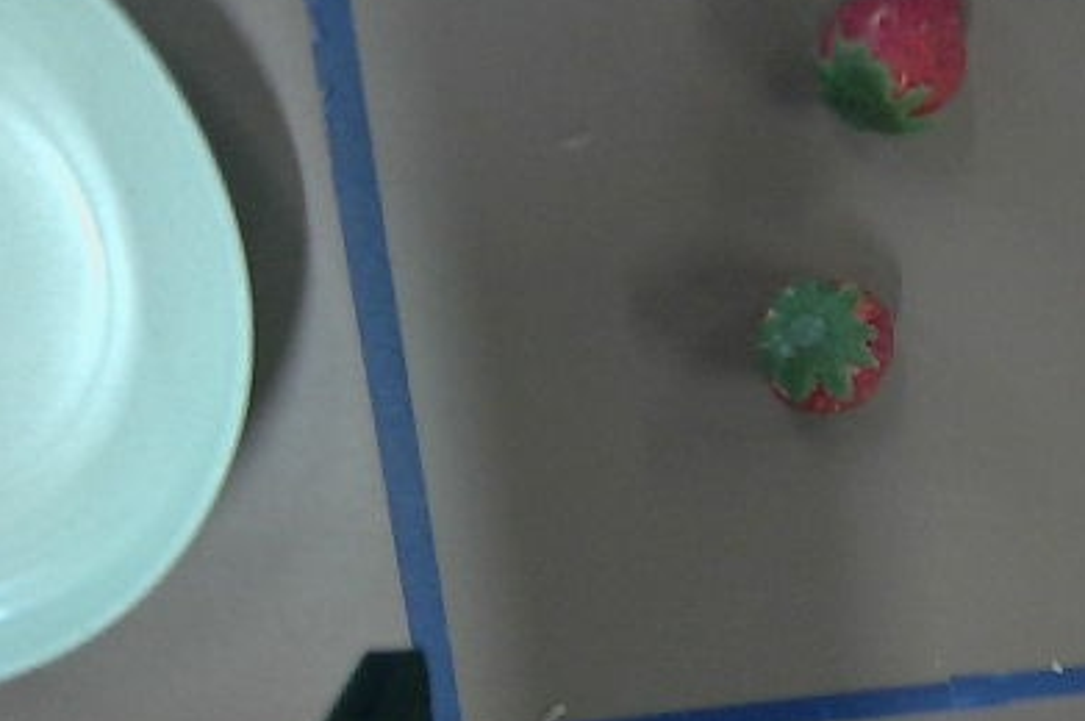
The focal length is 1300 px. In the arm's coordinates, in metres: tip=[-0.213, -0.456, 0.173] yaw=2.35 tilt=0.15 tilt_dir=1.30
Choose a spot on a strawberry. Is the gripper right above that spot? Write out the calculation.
Strawberry: at (897, 40)
Spot straight below the gripper: (735, 297)
Error right in the picture ~ 0.032 m
Error up in the picture ~ 0.062 m
Picture right, in the arm's axes = (cos(yaw), sin(yaw)) = (cos(2.35), sin(2.35)) = (-0.703, 0.711)
Picture up, in the arm's axes = (-sin(yaw), cos(yaw)) = (-0.711, -0.703)
Move = error right * picture right + error up * picture up = 0.032 * (-0.703, 0.711) + 0.062 * (-0.711, -0.703) = (-0.067, -0.021) m
Goal = tip + move = (-0.213, -0.456) + (-0.067, -0.021) = (-0.280, -0.477) m
Length of the move = sqrt((-0.067)**2 + (-0.021)**2) = 0.070 m
Lined up (within 0.02 m)? 0.070 >= 0.02, so no
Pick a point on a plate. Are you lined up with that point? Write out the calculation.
Plate: at (31, 300)
Spot straight below the gripper: (735, 297)
Error right in the picture ~ -0.158 m
Error up in the picture ~ 0.010 m
Picture right, in the arm's axes = (cos(yaw), sin(yaw)) = (cos(2.35), sin(2.35)) = (-0.703, 0.711)
Picture up, in the arm's axes = (-sin(yaw), cos(yaw)) = (-0.711, -0.703)
Move = error right * picture right + error up * picture up = -0.158 * (-0.703, 0.711) + 0.010 * (-0.711, -0.703) = (0.104, -0.119) m
Goal = tip + move = (-0.213, -0.456) + (0.104, -0.119) = (-0.109, -0.575) m
Length of the move = sqrt(0.104**2 + (-0.119)**2) = 0.158 m
Lined up (within 0.02 m)? 0.158 >= 0.02, so no
